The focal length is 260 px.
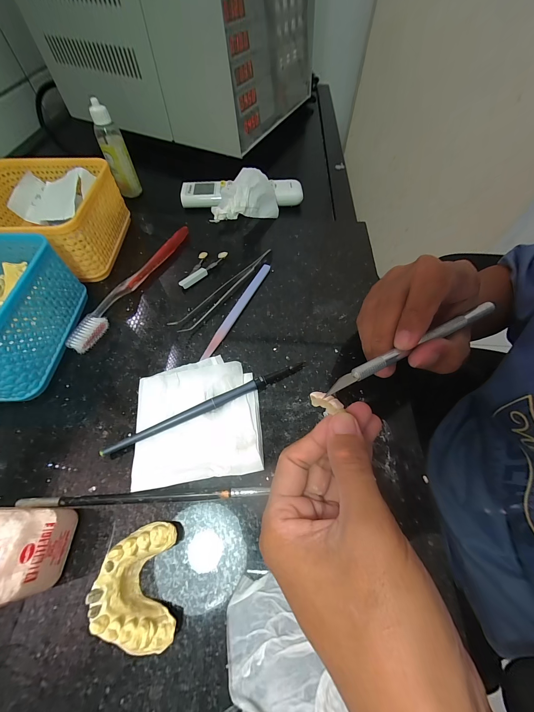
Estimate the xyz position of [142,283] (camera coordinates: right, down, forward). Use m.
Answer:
(-0.132, -0.077, 0.274)

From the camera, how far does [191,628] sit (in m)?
0.144

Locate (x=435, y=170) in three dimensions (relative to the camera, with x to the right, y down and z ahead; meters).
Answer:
(0.675, -0.743, 1.033)

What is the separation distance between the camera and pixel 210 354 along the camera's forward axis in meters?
0.233

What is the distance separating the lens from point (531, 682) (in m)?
0.230

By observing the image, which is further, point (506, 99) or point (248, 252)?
point (506, 99)

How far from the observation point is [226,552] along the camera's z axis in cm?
16.1

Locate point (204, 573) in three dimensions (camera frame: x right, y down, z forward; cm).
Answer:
(-3.8, 13.2, 15.6)

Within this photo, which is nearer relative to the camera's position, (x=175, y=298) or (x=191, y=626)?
(x=191, y=626)

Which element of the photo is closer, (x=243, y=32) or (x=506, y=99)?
(x=243, y=32)

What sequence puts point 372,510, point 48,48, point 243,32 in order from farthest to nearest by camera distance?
point 48,48 > point 243,32 > point 372,510

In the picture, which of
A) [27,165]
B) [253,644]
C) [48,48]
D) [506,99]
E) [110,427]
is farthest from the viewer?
[506,99]

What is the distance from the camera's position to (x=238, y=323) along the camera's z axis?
252 millimetres

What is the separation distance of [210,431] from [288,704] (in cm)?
14.5

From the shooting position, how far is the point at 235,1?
0.303 metres

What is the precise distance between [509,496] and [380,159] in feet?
4.144

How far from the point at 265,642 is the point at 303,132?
880 mm

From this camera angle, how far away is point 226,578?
0.508ft

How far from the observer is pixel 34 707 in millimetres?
128

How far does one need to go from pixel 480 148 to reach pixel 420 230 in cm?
32.4

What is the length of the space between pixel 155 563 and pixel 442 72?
5.221 feet

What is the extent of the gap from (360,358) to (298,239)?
177 millimetres

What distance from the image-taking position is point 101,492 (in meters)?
0.178
